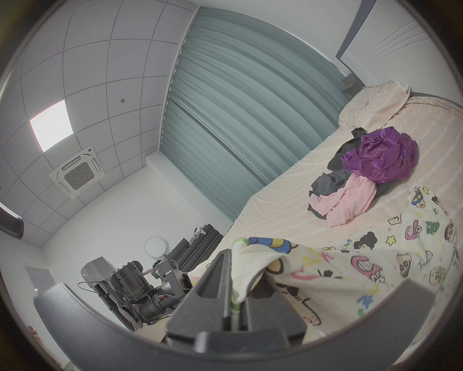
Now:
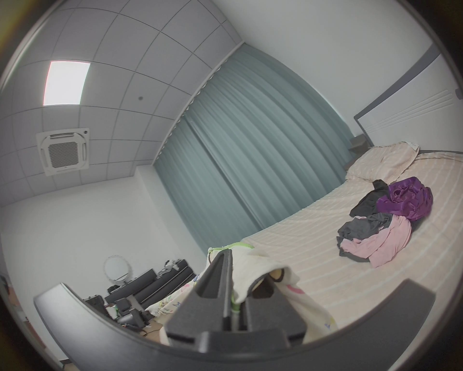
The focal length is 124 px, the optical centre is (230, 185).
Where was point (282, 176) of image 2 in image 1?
[275, 131]
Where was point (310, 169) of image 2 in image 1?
[302, 119]
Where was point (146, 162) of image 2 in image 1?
[153, 150]
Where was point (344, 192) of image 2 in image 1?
[332, 141]
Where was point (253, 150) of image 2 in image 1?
[241, 111]
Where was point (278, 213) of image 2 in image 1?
[279, 167]
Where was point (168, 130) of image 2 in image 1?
[160, 115]
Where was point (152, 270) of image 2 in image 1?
[184, 239]
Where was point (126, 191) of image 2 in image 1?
[144, 181]
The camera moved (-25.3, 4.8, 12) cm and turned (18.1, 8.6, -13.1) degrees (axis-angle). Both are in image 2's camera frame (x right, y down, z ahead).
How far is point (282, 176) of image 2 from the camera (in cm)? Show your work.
In image 1: (275, 131)
Lens distortion: too large to triangulate
Depth by eye ≈ 157.6 cm
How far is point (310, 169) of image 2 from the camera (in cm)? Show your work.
In image 1: (302, 119)
Lens distortion: too large to triangulate
Depth by eye ≈ 139.7 cm
